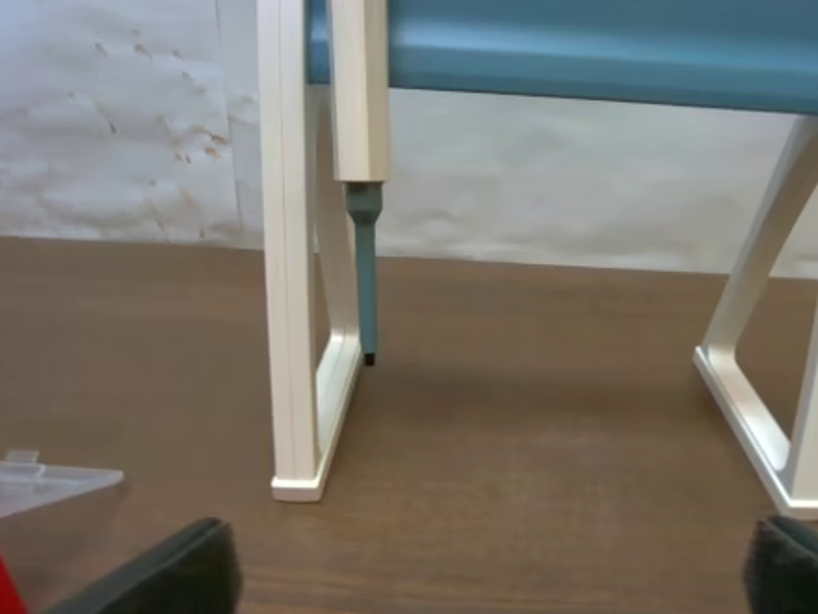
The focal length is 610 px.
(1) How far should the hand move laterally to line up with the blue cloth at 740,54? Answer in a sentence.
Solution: I'd say 10.7 centimeters right.
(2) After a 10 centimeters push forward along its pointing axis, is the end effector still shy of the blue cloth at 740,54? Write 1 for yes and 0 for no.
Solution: 1
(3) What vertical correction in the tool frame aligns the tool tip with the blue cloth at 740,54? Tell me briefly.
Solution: Estimate: 5.7 centimeters up.
